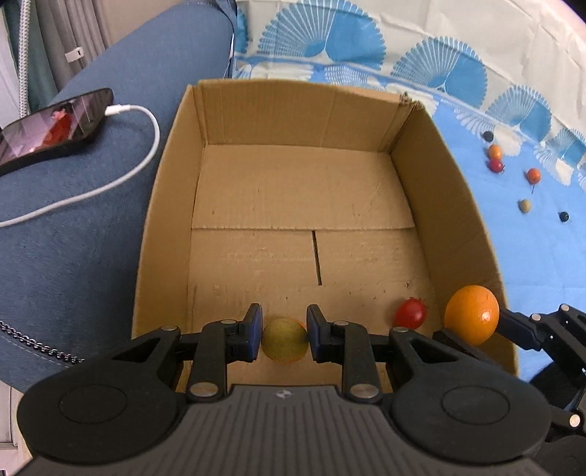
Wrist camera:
The spot at (417, 173) — depth? 30.5 cm
Need the closer of the spot at (303, 147) and the spot at (296, 293) to the camera. The spot at (296, 293)
Which one is more in the foreground, the spot at (437, 263) or the spot at (239, 156)? The spot at (437, 263)
how far away is the spot at (411, 320) from the spot at (303, 147) 25.5 cm
Where along the depth axis is the spot at (208, 119), counting from the camera? 30.0 cm
Give the depth of the spot at (411, 320) relative to the camera. 23.8 cm
How far is the spot at (239, 156) to the spot at (437, 263)? 27.3 cm
